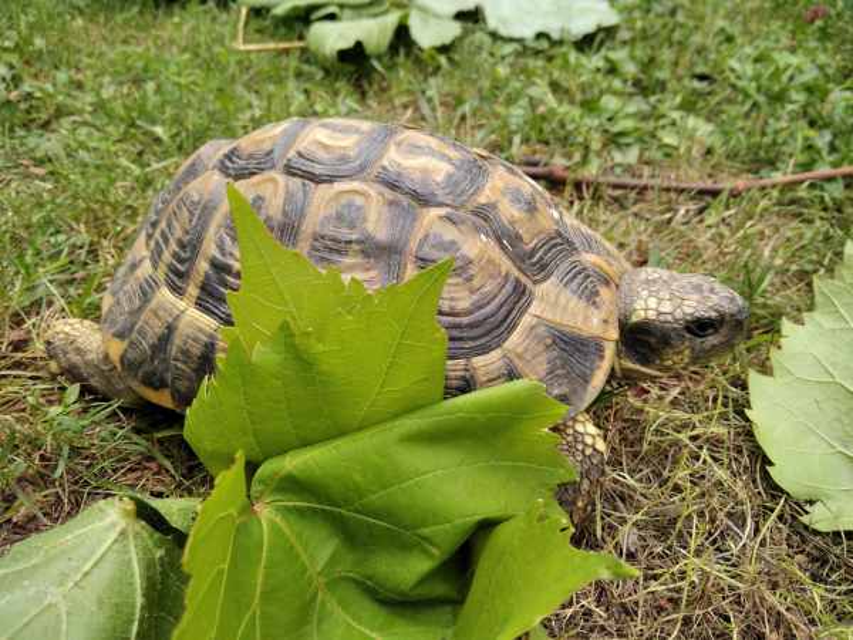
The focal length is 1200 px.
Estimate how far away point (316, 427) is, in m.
0.378
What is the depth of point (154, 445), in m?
0.492
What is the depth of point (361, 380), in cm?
37.1
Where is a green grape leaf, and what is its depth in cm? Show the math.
Location: (313, 354)
Edges: (188, 411), (438, 297)
Size in the image = sqrt((438 - 188)^2 + (411 - 297)^2) = 275 px
True size ≈ 8.5 cm
Depth = focal length * true size / size in the image = 1200 * 8.5 / 275 = 37.1 cm
